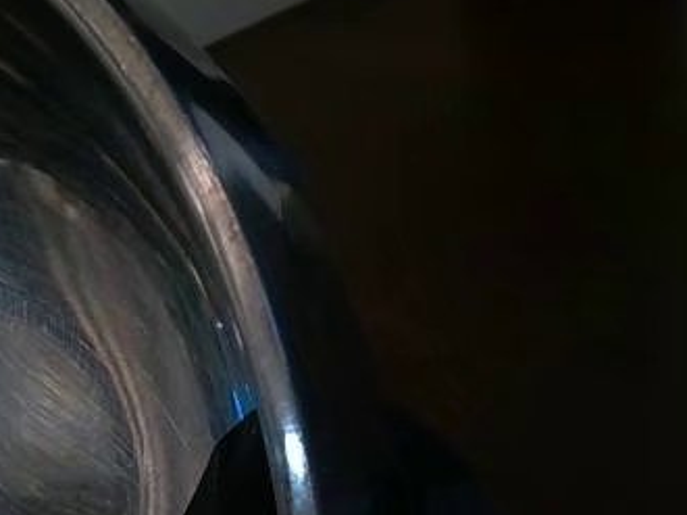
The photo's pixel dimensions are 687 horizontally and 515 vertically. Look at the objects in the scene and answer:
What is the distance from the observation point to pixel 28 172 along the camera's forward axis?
12.2 cm

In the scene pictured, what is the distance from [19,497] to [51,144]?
55 millimetres

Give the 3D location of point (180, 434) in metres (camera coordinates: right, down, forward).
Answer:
(-0.023, 0.024, 0.114)

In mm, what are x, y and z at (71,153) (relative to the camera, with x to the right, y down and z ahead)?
(-38, -15, 115)

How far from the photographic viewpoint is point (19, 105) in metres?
0.115

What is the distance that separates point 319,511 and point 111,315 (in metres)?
0.060

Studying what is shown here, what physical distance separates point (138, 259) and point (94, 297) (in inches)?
0.40

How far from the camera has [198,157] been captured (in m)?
0.070

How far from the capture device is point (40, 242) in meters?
0.123

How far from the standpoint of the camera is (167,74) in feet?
0.241

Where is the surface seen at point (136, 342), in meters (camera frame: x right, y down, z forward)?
(-0.029, 0.012, 0.116)

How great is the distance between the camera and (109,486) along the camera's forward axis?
0.119 meters

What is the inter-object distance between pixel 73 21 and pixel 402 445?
51 mm

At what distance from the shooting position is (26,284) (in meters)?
0.124

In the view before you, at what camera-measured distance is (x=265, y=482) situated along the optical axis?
0.076 meters

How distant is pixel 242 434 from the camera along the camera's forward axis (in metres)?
0.082
